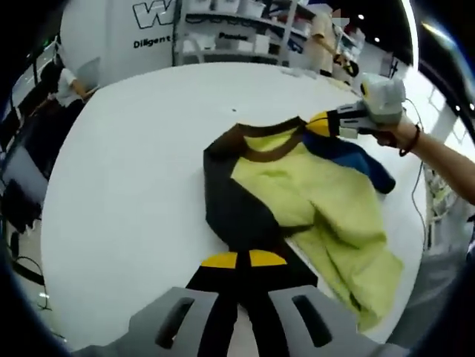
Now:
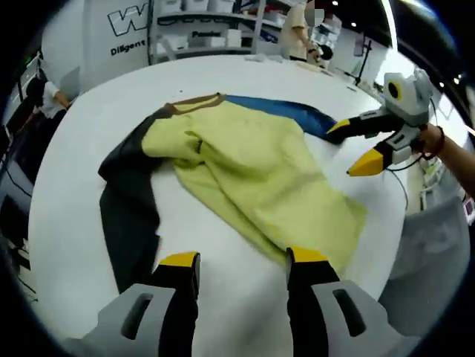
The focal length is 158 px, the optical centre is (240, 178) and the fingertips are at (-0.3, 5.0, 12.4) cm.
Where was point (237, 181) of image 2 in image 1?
[338, 245]
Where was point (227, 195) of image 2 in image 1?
[331, 257]
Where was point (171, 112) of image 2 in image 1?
[241, 149]
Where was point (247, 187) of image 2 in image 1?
[345, 251]
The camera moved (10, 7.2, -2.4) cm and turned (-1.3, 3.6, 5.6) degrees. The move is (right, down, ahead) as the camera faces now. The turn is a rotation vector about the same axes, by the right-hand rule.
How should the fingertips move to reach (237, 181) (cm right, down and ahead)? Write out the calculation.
Match in image 1: (338, 245)
Lens distortion: too large to triangulate
Depth by eye ≈ 18.1 cm
Right of the camera = (x - centre x) × depth / focal length = (237 - 240) × 18.1 / 158 = -0.3 cm
Down from the camera = (y - centre y) × depth / focal length = (181 - 178) × 18.1 / 158 = 0.3 cm
Offset = (right, down, depth) - fingertips = (-0.3, 0.3, 18.1) - (-0.3, 5.0, 12.4) = (0.0, -4.7, 5.7) cm
If I closed now, would that point be between the fingertips? no
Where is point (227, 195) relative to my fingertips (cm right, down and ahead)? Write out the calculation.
Match in image 1: (331, 257)
Lens distortion: too large to triangulate
Depth by eye ≈ 17.2 cm
Right of the camera = (x - centre x) × depth / focal length = (227 - 240) × 17.2 / 158 = -1.4 cm
Down from the camera = (y - centre y) × depth / focal length = (195 - 178) × 17.2 / 158 = 1.9 cm
Offset = (right, down, depth) - fingertips = (-1.4, 1.9, 17.2) - (-0.3, 5.0, 12.4) = (-1.1, -3.1, 4.8) cm
If I closed now, would that point be between the fingertips? no
